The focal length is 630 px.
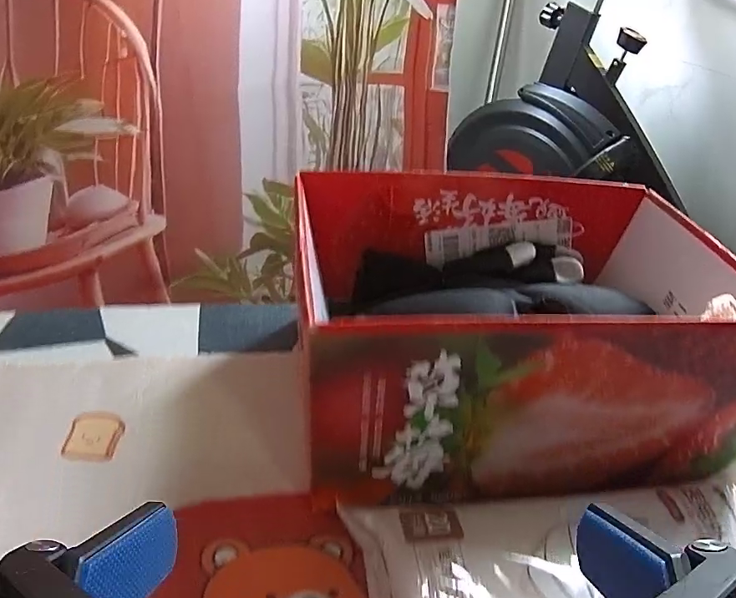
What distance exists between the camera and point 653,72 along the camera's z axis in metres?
1.229

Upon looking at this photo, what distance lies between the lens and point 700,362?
0.320 metres

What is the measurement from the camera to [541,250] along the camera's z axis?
1.653ft

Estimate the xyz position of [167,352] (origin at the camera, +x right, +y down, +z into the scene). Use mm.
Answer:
(-161, 41, 482)

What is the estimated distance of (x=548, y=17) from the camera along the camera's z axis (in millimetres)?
1085

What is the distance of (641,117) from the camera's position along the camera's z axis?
4.236 feet

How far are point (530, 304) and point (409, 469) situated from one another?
5.93 inches

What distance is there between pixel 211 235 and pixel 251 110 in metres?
0.183

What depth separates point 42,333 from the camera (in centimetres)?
49.7

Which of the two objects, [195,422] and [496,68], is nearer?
[195,422]

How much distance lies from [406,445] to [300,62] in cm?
65.1

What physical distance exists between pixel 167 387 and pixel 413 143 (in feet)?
2.268

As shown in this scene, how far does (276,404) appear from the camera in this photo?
1.413 ft

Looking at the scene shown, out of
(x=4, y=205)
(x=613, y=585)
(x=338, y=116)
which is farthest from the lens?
(x=338, y=116)

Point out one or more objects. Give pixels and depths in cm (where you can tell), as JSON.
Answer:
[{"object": "red strawberry-print box", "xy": [545, 412], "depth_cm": 32.2}, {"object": "black eye mask", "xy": [520, 303]}, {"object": "flat clear-wrapped white package", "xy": [470, 591]}, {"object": "exercise bike", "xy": [637, 132], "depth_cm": 102.9}]

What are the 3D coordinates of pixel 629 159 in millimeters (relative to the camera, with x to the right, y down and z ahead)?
(471, -261, 1048)

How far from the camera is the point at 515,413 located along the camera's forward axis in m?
0.320
